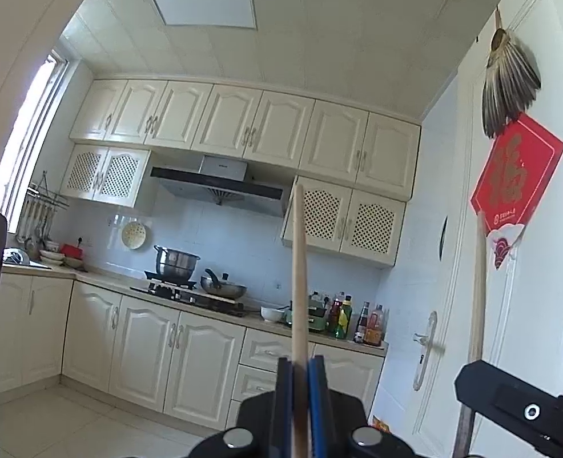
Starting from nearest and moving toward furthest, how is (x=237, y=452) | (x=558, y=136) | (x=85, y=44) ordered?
(x=237, y=452) < (x=558, y=136) < (x=85, y=44)

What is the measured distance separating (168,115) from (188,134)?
0.239 meters

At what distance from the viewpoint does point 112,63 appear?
2271 millimetres

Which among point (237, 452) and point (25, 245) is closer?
point (237, 452)

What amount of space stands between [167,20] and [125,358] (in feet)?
6.684

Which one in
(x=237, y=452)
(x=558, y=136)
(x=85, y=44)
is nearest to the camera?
(x=237, y=452)

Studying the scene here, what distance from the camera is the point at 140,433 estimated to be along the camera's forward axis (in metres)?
1.617

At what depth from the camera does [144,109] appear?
236.4 centimetres

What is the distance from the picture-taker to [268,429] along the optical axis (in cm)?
7.3

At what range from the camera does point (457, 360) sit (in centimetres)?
74.5

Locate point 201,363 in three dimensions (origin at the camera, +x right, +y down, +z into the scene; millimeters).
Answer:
(-467, 758, 1874)

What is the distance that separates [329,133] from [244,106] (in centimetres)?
60.6

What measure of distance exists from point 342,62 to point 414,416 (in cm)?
183.5

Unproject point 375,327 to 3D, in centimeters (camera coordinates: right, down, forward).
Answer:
(56.0, 57.3, 197.4)

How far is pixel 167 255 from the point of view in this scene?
220.5 centimetres

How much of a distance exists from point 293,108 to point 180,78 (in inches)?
34.86

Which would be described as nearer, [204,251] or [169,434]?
[169,434]

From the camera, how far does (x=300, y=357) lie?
112 mm

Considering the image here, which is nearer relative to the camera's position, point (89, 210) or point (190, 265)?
point (190, 265)

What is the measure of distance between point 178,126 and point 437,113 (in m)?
1.685

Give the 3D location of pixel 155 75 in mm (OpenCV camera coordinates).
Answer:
(-955, -1195, 2402)

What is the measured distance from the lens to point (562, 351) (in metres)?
0.383

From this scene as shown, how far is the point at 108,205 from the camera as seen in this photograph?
2.490 m
